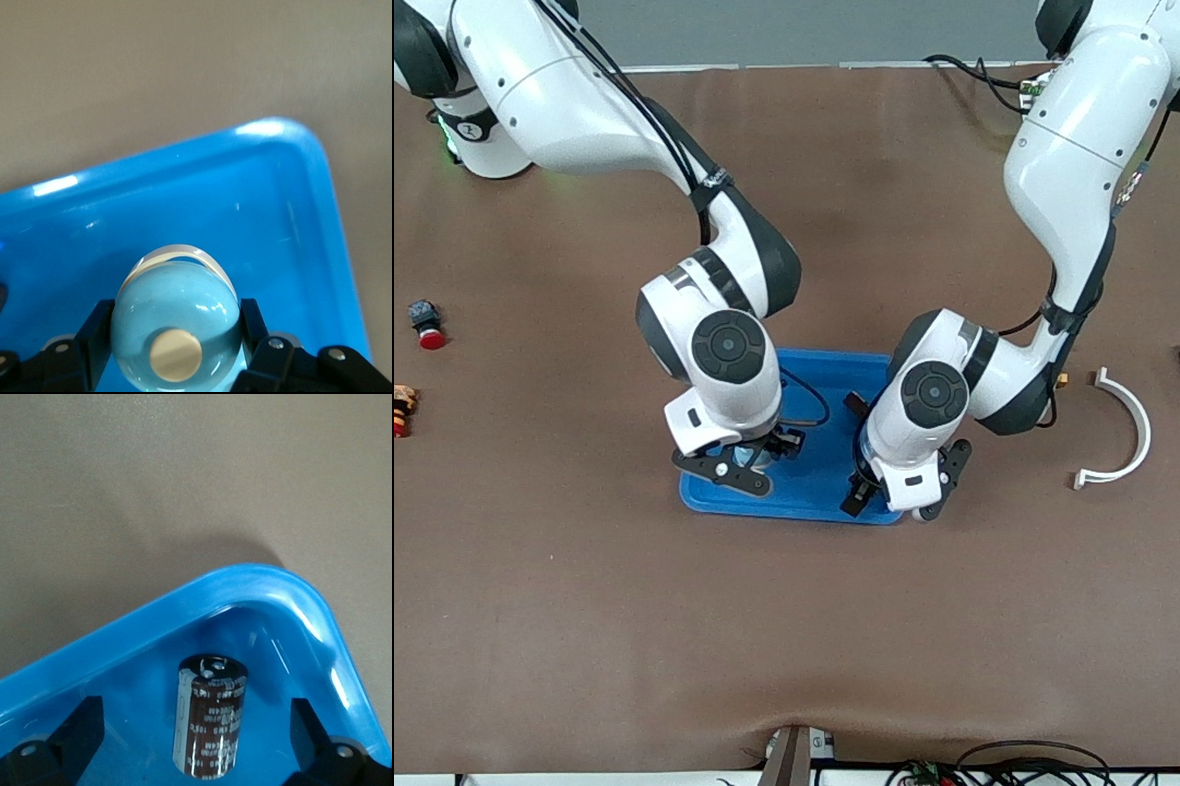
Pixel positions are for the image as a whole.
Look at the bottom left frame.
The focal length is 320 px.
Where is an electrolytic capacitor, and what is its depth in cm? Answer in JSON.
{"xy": [212, 715], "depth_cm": 12.7}
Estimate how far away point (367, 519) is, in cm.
14.5
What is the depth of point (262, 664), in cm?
15.7
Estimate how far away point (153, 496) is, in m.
0.14
